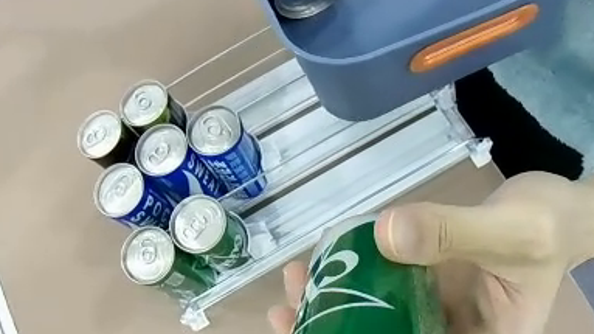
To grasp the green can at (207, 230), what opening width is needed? Approximately 4.4 cm.
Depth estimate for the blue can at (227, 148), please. Estimated at 48.7 cm.
